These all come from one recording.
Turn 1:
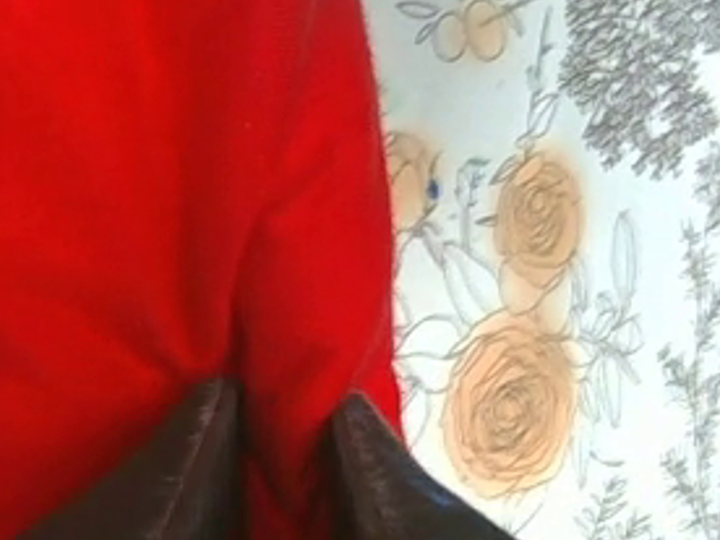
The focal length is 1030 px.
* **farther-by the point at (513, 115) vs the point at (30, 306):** 9.7 cm
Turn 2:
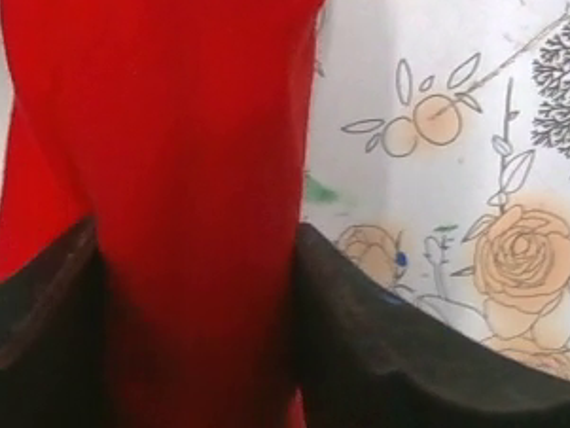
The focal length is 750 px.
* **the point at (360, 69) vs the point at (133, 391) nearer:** The point at (133, 391)
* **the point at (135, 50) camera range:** 11.9 cm
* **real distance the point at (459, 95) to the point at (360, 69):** 2.5 cm
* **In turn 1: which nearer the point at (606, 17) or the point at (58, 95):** The point at (58, 95)
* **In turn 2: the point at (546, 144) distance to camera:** 19.0 cm
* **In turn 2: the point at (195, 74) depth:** 12.2 cm
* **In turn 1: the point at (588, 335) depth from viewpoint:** 23.8 cm
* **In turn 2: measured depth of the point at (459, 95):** 18.5 cm
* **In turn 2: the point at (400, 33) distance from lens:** 17.9 cm
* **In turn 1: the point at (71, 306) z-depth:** 12.6 cm
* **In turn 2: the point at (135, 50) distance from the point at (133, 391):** 5.9 cm
